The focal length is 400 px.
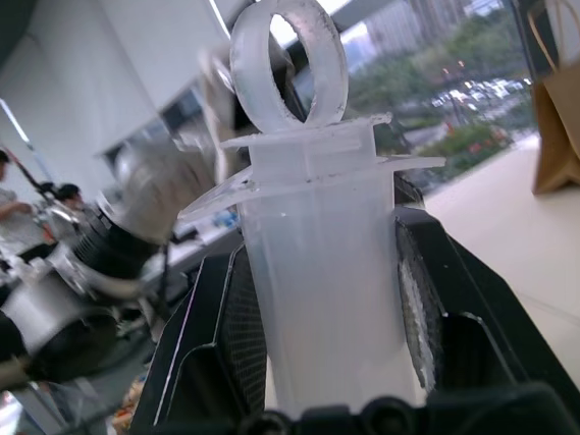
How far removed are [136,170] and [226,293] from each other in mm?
229

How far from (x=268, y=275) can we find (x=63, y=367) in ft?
0.912

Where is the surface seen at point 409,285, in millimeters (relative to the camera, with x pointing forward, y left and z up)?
(79, -24, -14)

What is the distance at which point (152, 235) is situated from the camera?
11.82 inches

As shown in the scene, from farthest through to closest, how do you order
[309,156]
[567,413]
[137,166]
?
[137,166], [309,156], [567,413]

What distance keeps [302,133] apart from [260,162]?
0.010 metres

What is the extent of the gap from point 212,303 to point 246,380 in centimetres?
1.4

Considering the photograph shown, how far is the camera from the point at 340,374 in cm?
8.7

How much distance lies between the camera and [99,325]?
0.980 feet

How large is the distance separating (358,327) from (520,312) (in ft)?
0.105

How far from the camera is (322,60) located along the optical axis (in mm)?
84

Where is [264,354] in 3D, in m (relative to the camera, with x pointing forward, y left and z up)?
(0.086, 0.005, -0.029)

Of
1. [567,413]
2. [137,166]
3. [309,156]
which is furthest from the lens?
[137,166]

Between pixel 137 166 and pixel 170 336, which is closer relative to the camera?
pixel 170 336

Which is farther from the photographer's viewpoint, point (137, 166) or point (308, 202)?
point (137, 166)

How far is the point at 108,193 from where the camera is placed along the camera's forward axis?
0.958 feet

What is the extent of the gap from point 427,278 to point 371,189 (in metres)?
0.021

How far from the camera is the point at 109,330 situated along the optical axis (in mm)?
307

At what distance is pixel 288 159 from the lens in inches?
3.08

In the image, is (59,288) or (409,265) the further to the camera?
(59,288)

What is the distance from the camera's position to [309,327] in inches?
3.34

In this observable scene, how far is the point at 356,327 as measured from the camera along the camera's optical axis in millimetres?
85

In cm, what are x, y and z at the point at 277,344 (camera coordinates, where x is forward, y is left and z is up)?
(8.8, 0.3, -2.8)
